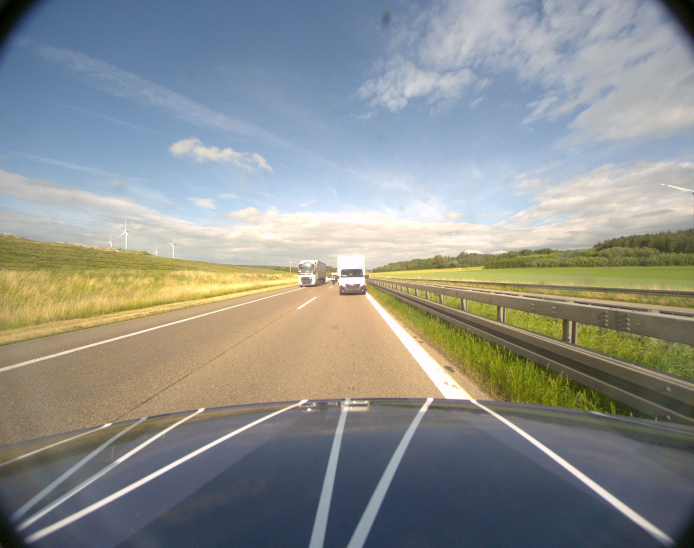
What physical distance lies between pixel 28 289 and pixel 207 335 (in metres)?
19.0

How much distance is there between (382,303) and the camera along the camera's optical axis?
43.6ft

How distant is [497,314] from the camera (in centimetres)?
397

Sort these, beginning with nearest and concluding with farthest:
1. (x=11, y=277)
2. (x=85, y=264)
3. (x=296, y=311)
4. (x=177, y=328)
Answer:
(x=177, y=328) → (x=296, y=311) → (x=11, y=277) → (x=85, y=264)

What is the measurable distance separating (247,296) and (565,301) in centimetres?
2309

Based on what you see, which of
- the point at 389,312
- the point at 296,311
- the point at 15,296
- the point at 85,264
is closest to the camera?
the point at 389,312

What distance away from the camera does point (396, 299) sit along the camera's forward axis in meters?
11.9

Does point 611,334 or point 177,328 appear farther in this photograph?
point 177,328

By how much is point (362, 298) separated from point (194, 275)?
123 ft

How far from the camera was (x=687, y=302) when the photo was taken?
11.8m

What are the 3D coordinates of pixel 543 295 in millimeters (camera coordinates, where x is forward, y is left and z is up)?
(19589, -15648, -1480)

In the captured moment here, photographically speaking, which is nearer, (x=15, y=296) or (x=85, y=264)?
(x=15, y=296)

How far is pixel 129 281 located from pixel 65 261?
776 inches

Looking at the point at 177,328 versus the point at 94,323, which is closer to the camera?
the point at 177,328

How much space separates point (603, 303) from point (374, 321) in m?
14.0

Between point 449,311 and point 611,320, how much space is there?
10.3 ft

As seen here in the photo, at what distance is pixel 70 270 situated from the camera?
2887 cm

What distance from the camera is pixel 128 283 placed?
80.3 ft

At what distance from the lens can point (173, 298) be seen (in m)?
17.3

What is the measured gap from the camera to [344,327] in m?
7.80

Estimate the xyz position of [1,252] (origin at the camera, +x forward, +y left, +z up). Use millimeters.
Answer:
(30496, 43421, 2954)

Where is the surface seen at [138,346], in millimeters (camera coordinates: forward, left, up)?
(6309, 5446, -1800)

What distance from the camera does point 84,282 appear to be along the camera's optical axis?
2324 centimetres
